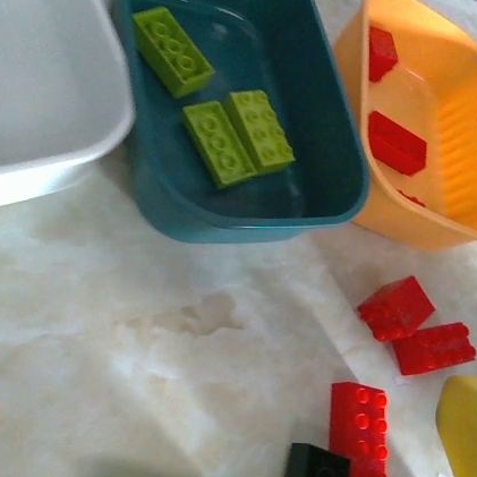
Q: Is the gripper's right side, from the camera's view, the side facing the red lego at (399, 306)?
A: Yes.
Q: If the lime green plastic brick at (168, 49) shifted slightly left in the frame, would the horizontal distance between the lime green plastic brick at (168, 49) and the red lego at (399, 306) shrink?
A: No.
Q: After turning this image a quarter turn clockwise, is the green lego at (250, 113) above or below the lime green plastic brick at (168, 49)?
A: Below.
